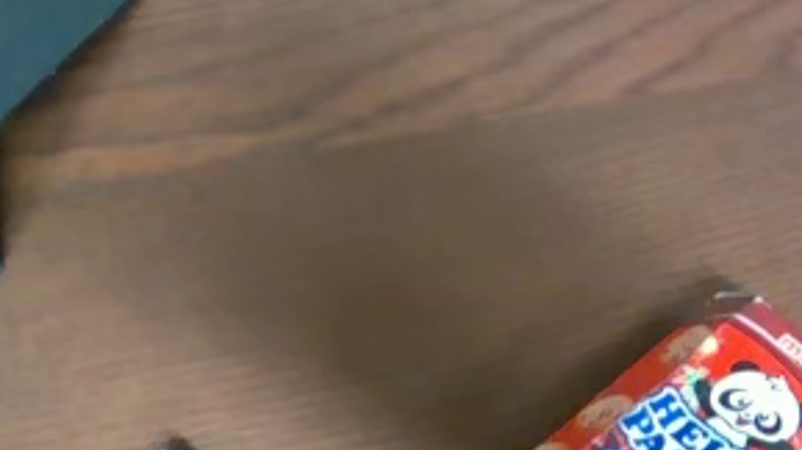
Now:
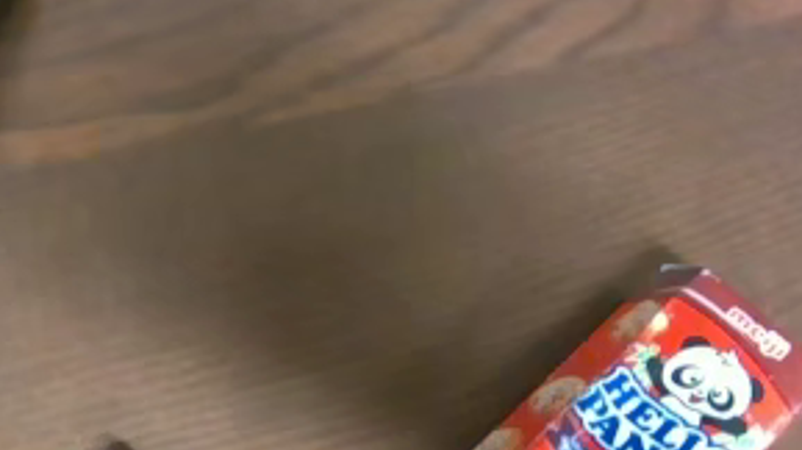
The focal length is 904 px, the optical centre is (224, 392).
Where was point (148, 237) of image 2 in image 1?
[217, 248]
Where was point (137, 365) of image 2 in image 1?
[200, 367]
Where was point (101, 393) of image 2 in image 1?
[165, 391]
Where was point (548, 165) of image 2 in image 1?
[607, 193]
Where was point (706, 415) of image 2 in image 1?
[752, 437]
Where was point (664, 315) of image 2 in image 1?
[714, 339]
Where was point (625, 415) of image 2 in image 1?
[671, 434]
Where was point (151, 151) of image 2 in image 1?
[223, 168]
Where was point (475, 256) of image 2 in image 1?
[531, 279]
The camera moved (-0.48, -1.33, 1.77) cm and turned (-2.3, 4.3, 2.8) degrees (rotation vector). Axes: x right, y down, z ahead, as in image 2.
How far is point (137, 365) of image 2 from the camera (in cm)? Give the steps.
Match in image 1: (200, 367)
Lens distortion: small
Without the rotation = (200, 367) rotated by (2.3, -4.3, -2.8) degrees = (130, 333)
Disparity in y = 333 - 365 = -32 px
Pixels from centre = 333 - 392 = -59 px
Depth = (focal length × move down - pixels from centre × move ahead) / disparity = (904 × (-1.33) - (-59) × 1.77) / (-32) = (-1202.32 - (-104.43)) / (-32) = -1097.89 / (-32) = 34.3 cm
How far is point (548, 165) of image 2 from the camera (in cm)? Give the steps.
Match in image 1: (607, 193)
Lens distortion: small
Without the rotation = (607, 193) rotated by (2.3, -4.3, -2.8) degrees = (522, 144)
Disparity in x = 522 - 548 = -26 px
Pixels from centre = 522 - 224 = 298 px
Depth = (focal length × move right - pixels from centre × move ahead) / disparity = (904 × (-0.48) - 298 × 1.77) / (-26) = (-433.92 - 527.46) / (-26) = -961.38 / (-26) = 37.0 cm
